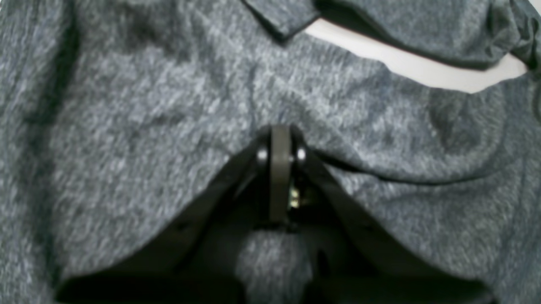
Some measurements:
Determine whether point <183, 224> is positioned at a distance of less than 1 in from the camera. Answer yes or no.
no
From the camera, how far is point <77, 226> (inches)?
4.1 in
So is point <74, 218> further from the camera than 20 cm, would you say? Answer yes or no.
no
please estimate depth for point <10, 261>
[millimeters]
91 mm
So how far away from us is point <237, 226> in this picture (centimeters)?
8.4 cm
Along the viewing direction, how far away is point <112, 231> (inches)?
4.3 in
